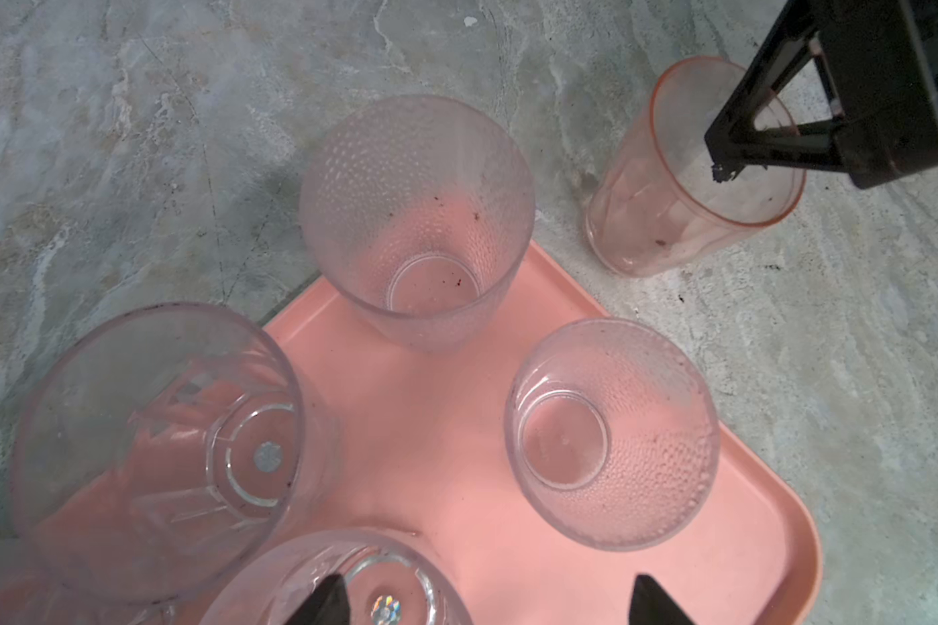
Left or right of the claw is the salmon-pink tray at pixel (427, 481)?
a) right b) left
Answer:
b
how much further does the gripper need to advance to be level with the salmon-pink tray
a) 10.5 cm b) 6.2 cm
Answer:
a
